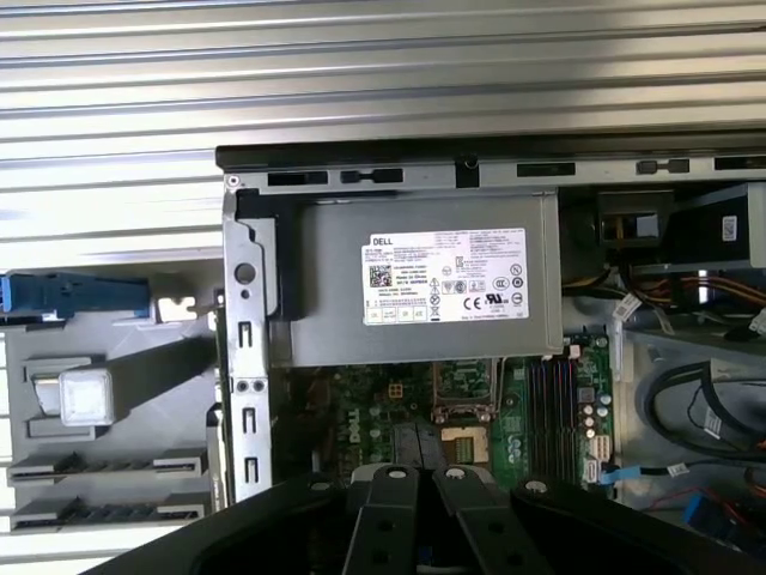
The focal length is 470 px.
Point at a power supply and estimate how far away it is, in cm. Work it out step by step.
Location: (419, 289)
Endpoints: (300, 283), (557, 270)
Span in pixels = sqrt((557 - 300)**2 + (283 - 270)**2) = 257 px
True span ~ 12.1 cm
Depth = focal length * true span / span in pixels = 470 * 12.1 / 257 = 22.1 cm
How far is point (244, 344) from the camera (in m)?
0.207
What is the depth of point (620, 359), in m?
0.375
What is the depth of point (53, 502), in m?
0.366
